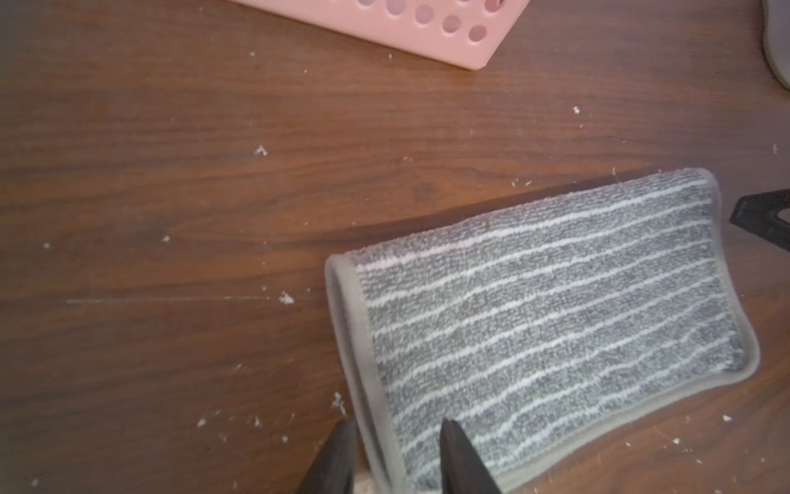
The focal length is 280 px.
<question>Would nudging the camera leftward bring the dishcloth closer to the middle of the view?</question>
<answer>no</answer>
<question>Suppose the image is mirrored so that its top and bottom trade places. Is the dishcloth then on the right or left side?</question>
<answer>right</answer>
